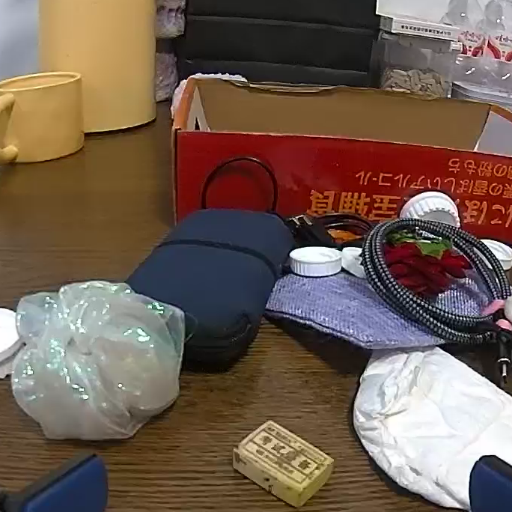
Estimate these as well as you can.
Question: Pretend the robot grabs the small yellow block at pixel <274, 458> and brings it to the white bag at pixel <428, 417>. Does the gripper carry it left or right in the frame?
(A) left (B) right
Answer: B

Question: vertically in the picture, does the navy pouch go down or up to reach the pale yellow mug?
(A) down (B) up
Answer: B

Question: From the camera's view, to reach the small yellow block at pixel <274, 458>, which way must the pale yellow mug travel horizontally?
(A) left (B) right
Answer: B

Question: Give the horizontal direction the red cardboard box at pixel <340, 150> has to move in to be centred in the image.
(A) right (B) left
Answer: B

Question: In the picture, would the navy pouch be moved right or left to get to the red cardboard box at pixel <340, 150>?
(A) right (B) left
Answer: A

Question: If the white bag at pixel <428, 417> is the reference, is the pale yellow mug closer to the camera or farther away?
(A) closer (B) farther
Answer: B

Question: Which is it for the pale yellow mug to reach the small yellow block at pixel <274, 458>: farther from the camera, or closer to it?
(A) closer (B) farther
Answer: A

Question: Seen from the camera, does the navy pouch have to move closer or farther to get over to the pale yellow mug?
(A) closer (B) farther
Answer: B

